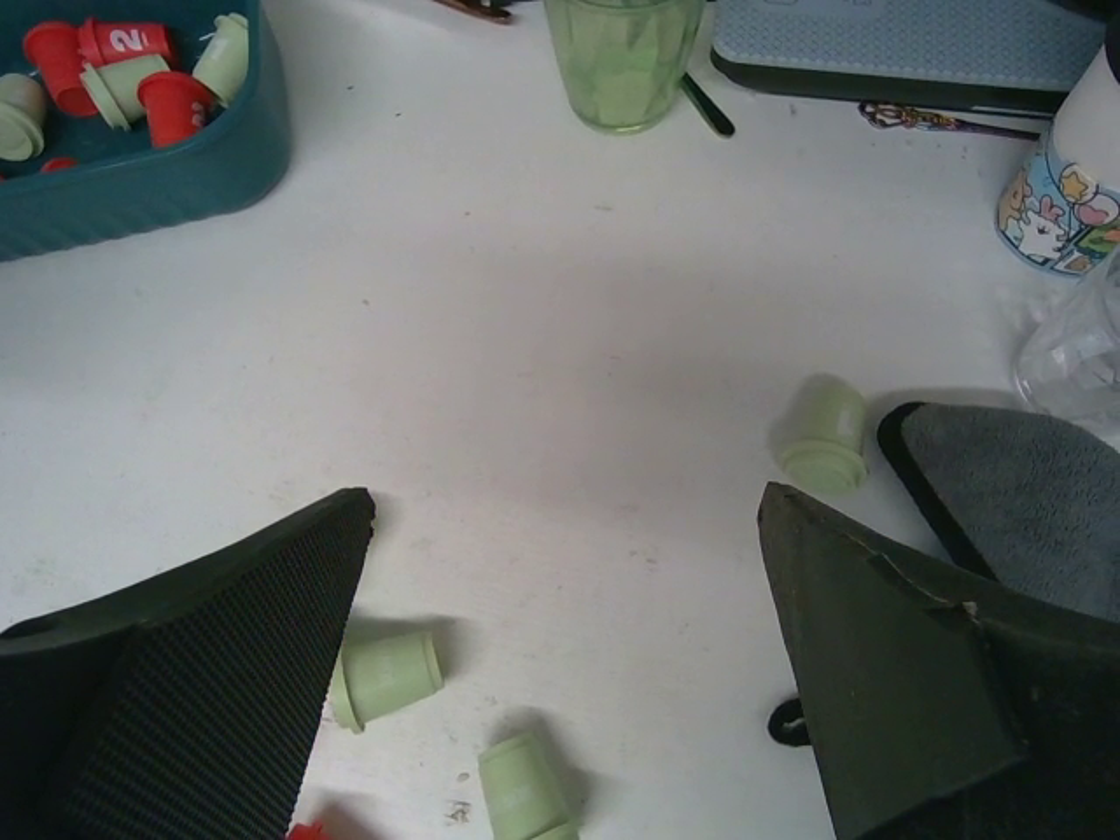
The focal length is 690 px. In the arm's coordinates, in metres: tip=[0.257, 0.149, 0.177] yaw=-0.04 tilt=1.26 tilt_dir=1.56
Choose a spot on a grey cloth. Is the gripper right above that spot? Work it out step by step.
Grey cloth: pixel (1028, 485)
Spot straight below the gripper: (584, 604)
Offset right in the image: about 0.170 m
Offset up in the image: about 0.035 m
Image right, in the arm's axes = (cos(yaw), sin(yaw)) = (cos(-0.04), sin(-0.04)) = (0.999, -0.040)
Image up, in the arm's axes = (-sin(yaw), cos(yaw)) = (0.040, 0.999)
Move = offset right * image right + offset up * image up = 0.170 * (0.999, -0.040) + 0.035 * (0.040, 0.999) = (0.171, 0.028) m
Target = tip + move = (0.257, 0.149) + (0.171, 0.028) = (0.428, 0.177) m
Distance to move = sqrt(0.171^2 + 0.028^2) = 0.173 m
Lined up (within 0.02 m)? 0.173 >= 0.02, so no
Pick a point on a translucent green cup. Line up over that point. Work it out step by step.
Translucent green cup: pixel (623, 51)
Spot straight below the gripper: (584, 604)
Offset right in the image: about 0.025 m
Offset up in the image: about 0.243 m
Image right, in the arm's axes = (cos(yaw), sin(yaw)) = (cos(-0.04), sin(-0.04)) = (0.999, -0.040)
Image up, in the arm's axes = (-sin(yaw), cos(yaw)) = (0.040, 0.999)
Move = offset right * image right + offset up * image up = 0.025 * (0.999, -0.040) + 0.243 * (0.040, 0.999) = (0.035, 0.242) m
Target = tip + move = (0.257, 0.149) + (0.035, 0.242) = (0.292, 0.391) m
Distance to move = sqrt(0.035^2 + 0.242^2) = 0.245 m
Lined up before the move (within 0.02 m)? 0.245 >= 0.02, so no
